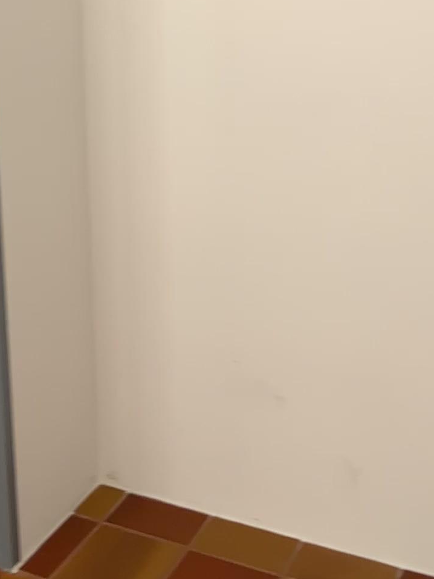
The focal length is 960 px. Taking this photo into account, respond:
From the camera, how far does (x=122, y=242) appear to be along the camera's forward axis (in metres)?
2.42

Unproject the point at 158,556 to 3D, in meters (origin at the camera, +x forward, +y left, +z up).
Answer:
(2.44, 0.14, -0.64)

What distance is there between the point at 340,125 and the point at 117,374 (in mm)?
915

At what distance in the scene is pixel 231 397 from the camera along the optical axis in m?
2.45

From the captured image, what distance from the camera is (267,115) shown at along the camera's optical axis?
2158mm

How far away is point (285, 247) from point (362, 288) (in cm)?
20

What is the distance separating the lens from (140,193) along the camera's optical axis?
7.72 ft

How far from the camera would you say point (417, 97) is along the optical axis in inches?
79.1

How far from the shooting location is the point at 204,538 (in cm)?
251

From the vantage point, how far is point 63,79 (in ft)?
7.56

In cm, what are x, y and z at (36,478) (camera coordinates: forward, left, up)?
(252, 46, -48)

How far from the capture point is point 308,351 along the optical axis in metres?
2.32

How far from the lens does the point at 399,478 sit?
2.34 metres

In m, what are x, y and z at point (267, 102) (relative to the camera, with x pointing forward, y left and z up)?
(2.15, -0.12, 0.42)
